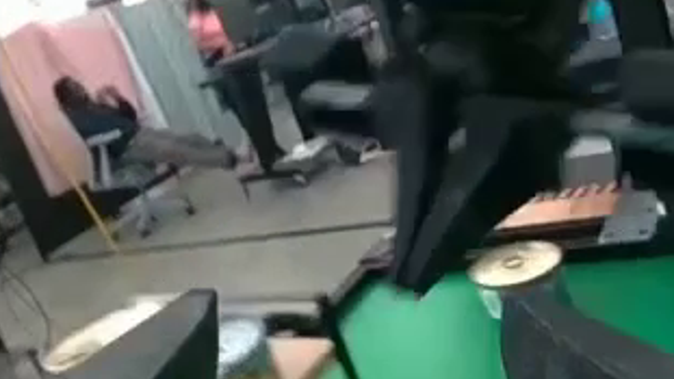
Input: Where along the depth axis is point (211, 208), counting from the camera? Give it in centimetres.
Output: 498.3 cm.
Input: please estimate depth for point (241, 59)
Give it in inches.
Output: I'd estimate 185.5 in.
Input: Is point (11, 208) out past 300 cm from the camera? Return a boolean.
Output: True
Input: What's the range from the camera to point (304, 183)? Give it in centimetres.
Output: Close to 475.8 cm.
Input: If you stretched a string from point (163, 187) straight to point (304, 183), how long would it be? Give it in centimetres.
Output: Roughly 155.8 cm in a straight line.
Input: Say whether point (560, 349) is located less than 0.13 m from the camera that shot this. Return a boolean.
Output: True
